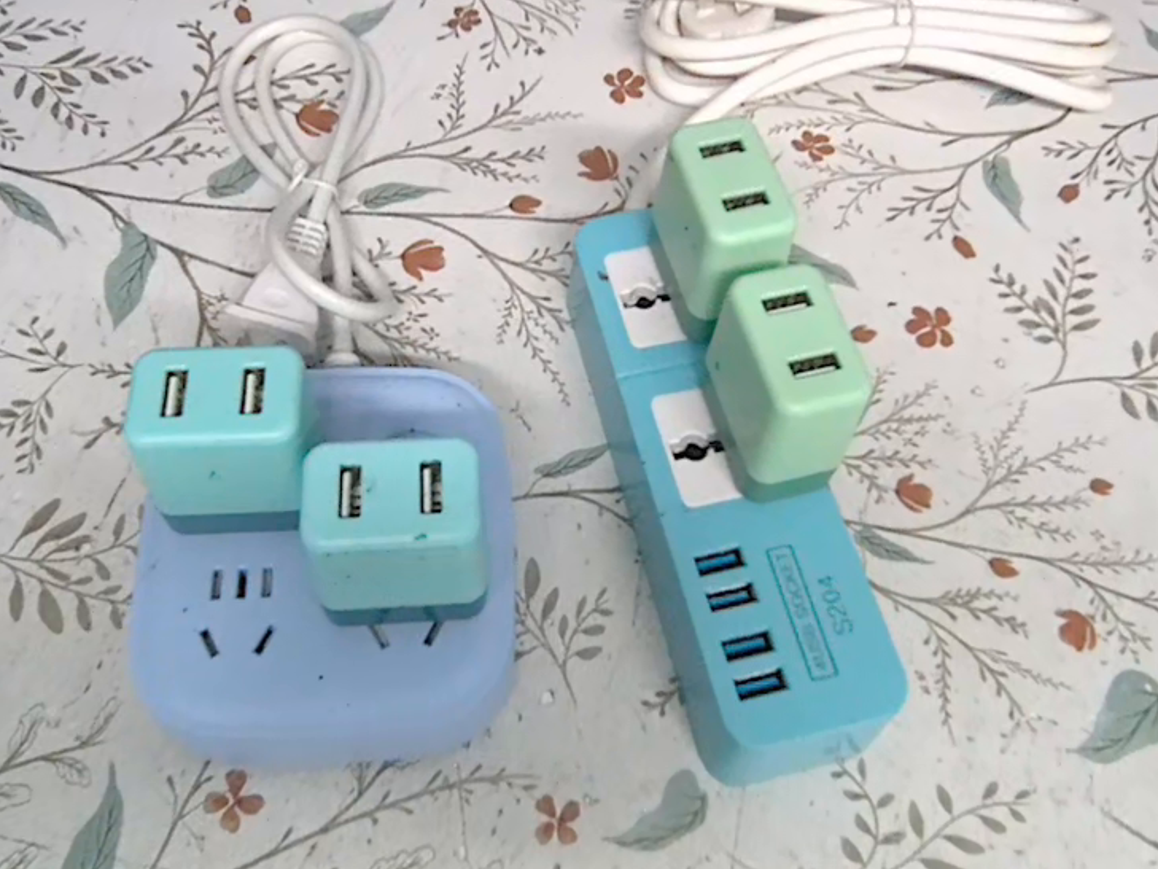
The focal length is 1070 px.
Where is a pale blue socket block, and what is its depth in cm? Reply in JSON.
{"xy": [218, 401], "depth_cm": 24.9}
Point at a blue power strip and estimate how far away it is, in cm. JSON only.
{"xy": [770, 613], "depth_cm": 27.5}
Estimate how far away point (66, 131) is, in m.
0.393
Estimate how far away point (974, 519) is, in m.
0.323
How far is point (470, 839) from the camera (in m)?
0.274
